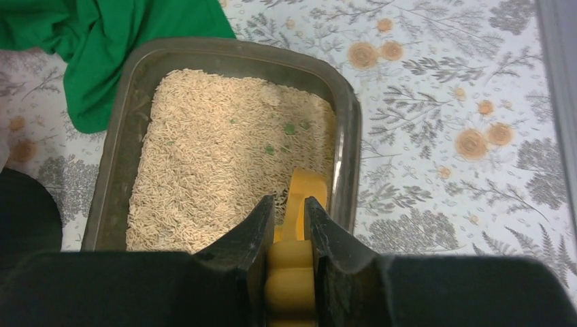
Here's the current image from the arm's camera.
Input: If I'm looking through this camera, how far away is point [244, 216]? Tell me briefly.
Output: 34.6 cm, roughly.
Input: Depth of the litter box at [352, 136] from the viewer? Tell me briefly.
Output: Somewhere near 28.6 cm.
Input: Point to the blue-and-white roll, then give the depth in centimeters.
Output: I can't tell, because I don't see any blue-and-white roll.
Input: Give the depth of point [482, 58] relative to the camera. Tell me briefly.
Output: 39.4 cm, roughly.
